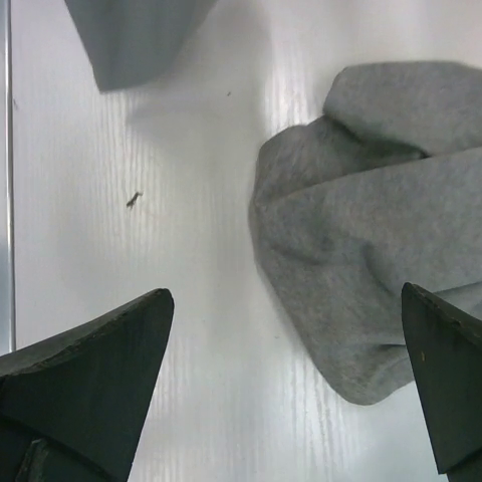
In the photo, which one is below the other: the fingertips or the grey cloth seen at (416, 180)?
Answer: The fingertips.
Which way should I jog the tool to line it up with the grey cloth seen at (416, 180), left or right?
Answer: Right.
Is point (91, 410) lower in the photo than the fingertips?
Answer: Yes.
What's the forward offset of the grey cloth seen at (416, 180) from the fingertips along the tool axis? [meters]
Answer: ~0.119 meters.
